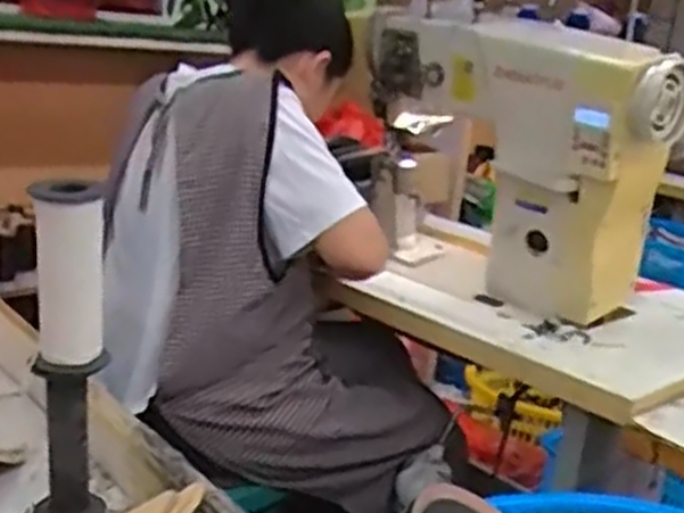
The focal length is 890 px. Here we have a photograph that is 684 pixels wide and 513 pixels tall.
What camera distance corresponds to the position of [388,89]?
1.506 meters

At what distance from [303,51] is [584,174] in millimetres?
467

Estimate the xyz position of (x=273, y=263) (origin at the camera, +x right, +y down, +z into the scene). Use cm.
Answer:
(-9.8, 1.0, 128.2)

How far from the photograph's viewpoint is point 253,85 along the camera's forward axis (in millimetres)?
1239

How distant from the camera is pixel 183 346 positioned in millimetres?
1291

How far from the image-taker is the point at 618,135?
1.212 meters

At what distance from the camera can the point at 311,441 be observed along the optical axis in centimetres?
133.0

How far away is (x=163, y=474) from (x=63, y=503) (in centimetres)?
9.6

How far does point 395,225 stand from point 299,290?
37.0 centimetres

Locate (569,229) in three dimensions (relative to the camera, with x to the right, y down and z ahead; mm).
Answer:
(332, -40, 1324)

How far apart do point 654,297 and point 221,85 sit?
0.797m

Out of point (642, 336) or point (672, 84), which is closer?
point (672, 84)

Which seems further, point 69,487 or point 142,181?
point 142,181

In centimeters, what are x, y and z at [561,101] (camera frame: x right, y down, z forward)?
(30.6, -21.6, 127.2)

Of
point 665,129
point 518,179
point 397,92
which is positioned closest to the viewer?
point 665,129

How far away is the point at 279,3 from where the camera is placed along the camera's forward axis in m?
1.318

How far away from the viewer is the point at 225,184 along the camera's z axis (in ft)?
4.088

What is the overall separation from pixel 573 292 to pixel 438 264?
349 mm

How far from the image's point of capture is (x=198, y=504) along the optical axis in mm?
666

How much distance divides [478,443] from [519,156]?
0.941m

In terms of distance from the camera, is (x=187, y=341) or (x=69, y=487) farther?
(x=187, y=341)

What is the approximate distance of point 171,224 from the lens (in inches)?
50.57

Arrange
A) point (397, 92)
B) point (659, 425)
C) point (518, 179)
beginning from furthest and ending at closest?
point (397, 92) > point (518, 179) > point (659, 425)
